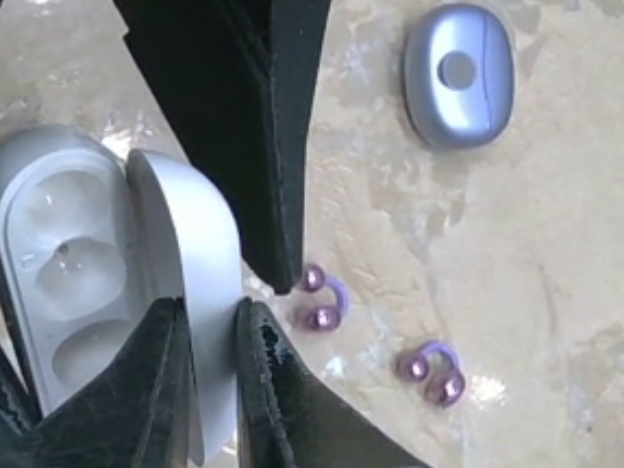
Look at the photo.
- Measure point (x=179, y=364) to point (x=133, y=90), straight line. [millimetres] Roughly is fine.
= 253
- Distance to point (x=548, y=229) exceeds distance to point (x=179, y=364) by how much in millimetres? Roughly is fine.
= 311
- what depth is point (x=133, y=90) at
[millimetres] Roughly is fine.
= 343
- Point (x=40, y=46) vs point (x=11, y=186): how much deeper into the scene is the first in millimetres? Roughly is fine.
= 195
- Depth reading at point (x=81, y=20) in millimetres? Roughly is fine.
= 335
